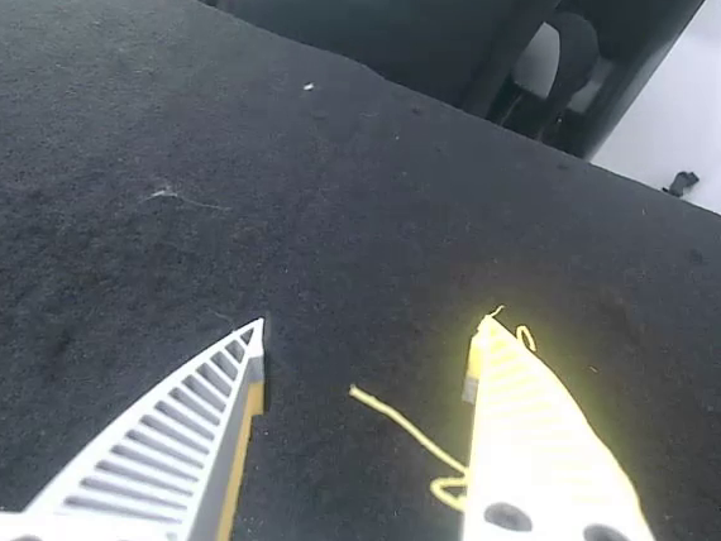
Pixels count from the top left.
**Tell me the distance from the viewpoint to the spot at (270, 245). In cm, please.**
27.7 centimetres

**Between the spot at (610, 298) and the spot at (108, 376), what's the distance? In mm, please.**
261 millimetres

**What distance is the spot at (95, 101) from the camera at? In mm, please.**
311 millimetres

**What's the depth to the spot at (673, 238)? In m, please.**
0.391 metres

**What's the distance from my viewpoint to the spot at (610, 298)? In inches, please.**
12.9 inches

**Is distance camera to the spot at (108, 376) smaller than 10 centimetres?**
no

